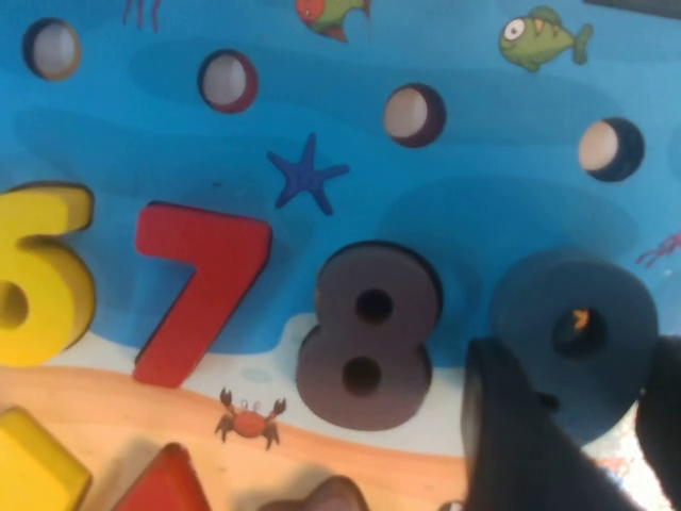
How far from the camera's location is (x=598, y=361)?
0.115 m

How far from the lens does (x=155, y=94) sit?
13.5 centimetres

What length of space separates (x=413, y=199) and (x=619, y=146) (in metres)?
0.042

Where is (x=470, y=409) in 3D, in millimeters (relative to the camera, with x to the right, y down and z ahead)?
(27, 28, 123)

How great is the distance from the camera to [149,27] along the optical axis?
13.4 cm

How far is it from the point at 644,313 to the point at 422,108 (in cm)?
5.8

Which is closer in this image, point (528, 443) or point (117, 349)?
point (528, 443)

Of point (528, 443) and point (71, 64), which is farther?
point (71, 64)

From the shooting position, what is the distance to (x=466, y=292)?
13.7 cm

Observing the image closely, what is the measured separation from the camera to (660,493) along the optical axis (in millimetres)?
109

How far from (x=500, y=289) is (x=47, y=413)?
0.346 ft

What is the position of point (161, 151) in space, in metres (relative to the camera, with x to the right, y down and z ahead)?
(-0.036, -0.024, 0.137)

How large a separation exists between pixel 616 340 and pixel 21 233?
11.7 centimetres

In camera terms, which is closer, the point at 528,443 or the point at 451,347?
the point at 528,443

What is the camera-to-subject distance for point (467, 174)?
133 millimetres

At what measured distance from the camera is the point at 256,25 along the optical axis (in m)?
0.133

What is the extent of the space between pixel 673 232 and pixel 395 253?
0.188 ft

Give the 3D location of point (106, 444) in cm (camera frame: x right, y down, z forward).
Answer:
(-5.2, 4.2, 15.0)

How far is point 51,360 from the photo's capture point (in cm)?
14.7

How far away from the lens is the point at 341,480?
14.5cm

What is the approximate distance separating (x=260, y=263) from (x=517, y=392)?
6.2cm
